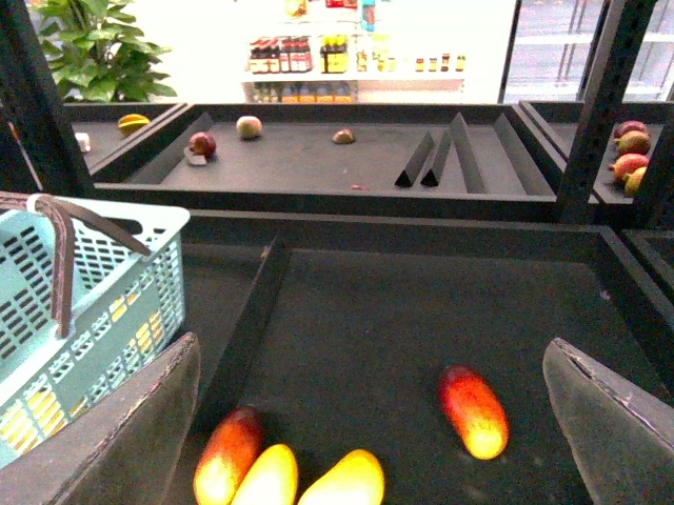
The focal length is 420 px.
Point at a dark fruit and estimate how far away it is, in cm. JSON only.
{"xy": [202, 142], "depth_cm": 127.4}
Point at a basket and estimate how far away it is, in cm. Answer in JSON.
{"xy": [92, 297], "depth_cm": 42.5}
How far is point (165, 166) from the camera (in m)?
1.238
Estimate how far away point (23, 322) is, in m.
0.622
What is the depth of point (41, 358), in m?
0.363
